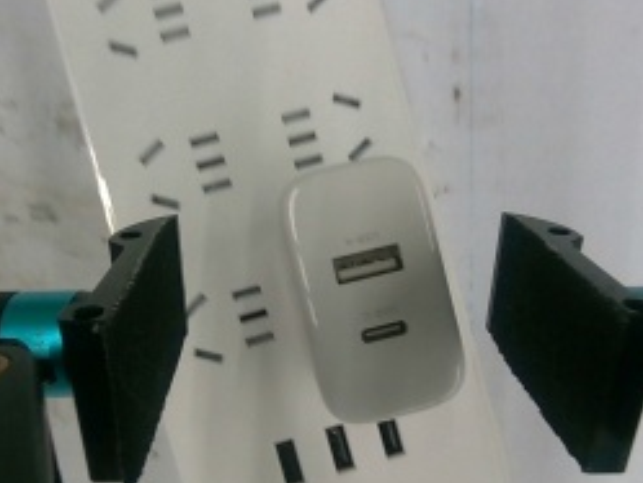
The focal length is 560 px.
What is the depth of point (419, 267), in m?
0.145
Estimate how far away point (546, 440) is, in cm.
18.4
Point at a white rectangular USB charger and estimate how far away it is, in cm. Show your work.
Location: (373, 287)
Opposite edges: (345, 163), (400, 413)
Apparent size = sqrt((400 - 345)^2 + (413 - 163)^2) = 256 px
Real size ≈ 6.7 cm
Depth = focal length * real size / apparent size = 560 * 6.7 / 256 = 14.7 cm
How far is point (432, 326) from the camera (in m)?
0.144
